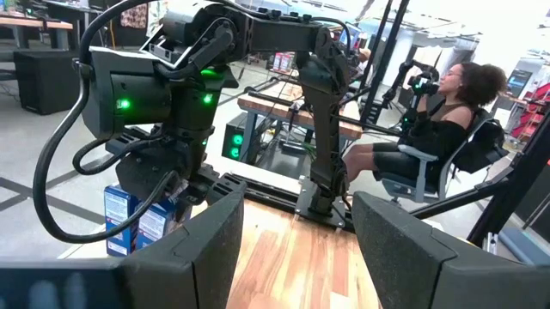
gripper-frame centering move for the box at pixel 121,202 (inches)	left: 8.7, then down: 5.1
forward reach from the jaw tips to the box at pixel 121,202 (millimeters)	234
